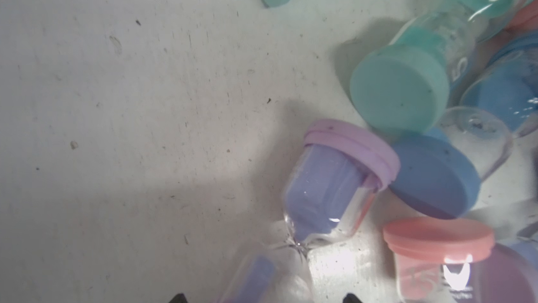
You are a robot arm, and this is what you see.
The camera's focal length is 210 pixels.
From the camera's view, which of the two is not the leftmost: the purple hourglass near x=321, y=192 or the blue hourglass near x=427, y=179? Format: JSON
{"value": "the blue hourglass"}
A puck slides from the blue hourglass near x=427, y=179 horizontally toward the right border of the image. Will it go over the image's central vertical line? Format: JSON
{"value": "no"}
